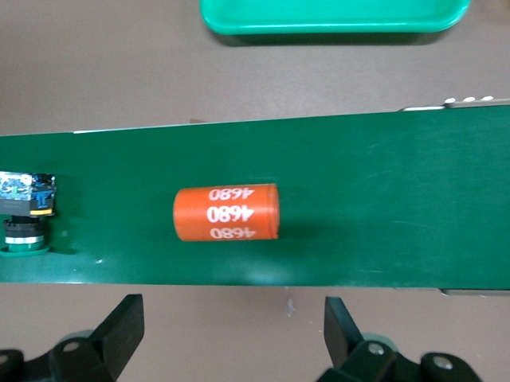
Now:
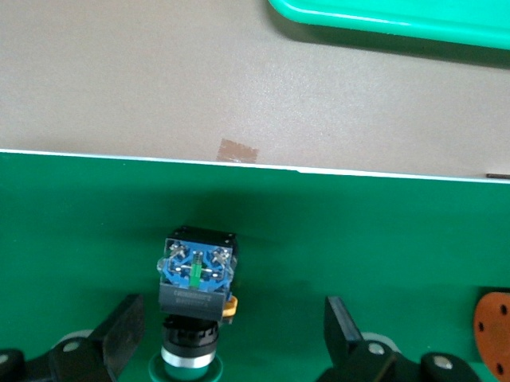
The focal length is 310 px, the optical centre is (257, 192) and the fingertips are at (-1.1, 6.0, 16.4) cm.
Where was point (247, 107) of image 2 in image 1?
[204, 95]
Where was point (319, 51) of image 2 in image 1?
[249, 51]
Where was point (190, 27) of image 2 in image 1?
[162, 47]
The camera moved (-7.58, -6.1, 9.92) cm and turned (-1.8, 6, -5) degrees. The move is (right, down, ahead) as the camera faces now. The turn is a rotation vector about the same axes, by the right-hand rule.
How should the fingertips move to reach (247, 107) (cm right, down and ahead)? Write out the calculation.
Same point in image 1: (204, 95)
Lens distortion: small
Without the rotation = (204, 95) rotated by (1.8, -6, 5) degrees = (179, 76)
Shift in x = 179 − 247 = -68 px
Pixels from centre = 179 − 257 = -78 px
Depth = (focal length × move right − pixels from centre × move ahead) / shift = (310 × (-7.58) − (-78) × 9.92) / (-68) = (-2349.8 − (-773.76)) / (-68) = -1576.04 / (-68) = 23.2 cm
Right of the camera = (x − centre x) × depth / focal length = (247 − 257) × 23.2 / 310 = -0.7 cm
Down from the camera = (y − centre y) × depth / focal length = (107 − 192) × 23.2 / 310 = -6.4 cm
Offset = (right, down, depth) − fingertips = (-0.7, -6.4, 23.2) − (-1.1, 6.0, 16.4) = (0.4, -12.4, 6.8) cm
Between the fingers? no
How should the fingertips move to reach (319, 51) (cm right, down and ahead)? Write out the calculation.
Same point in image 1: (249, 51)
Lens distortion: small
Without the rotation = (249, 51) rotated by (1.8, -6, 5) degrees = (229, 37)
Shift in x = 229 − 319 = -90 px
Pixels from centre = 229 − 257 = -28 px
Depth = (focal length × move right − pixels from centre × move ahead) / shift = (310 × (-7.58) − (-28) × 9.92) / (-90) = (-2349.8 − (-277.76)) / (-90) = -2072.04 / (-90) = 23.0 cm
Right of the camera ≈ 4.7 cm
Down from the camera ≈ -10.6 cm
Offset = (right, down, depth) − fingertips = (4.7, -10.6, 23.0) − (-1.1, 6.0, 16.4) = (5.8, -16.6, 6.6) cm
Between the fingers? no
